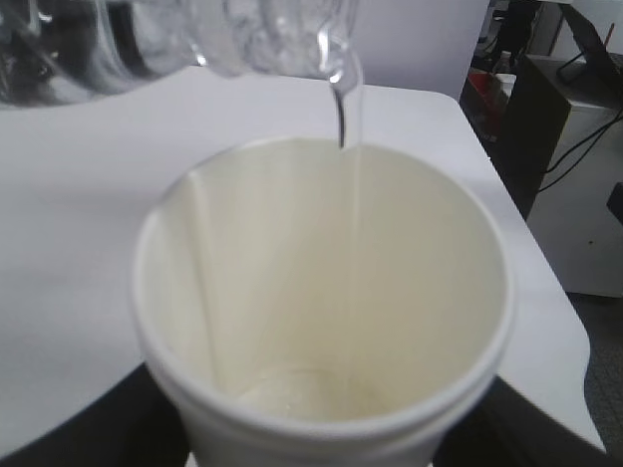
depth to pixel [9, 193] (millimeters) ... 361
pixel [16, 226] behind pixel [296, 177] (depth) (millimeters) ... 213
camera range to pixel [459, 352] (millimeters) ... 103
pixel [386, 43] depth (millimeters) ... 631
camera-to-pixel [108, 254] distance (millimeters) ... 319
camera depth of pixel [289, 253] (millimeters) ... 132
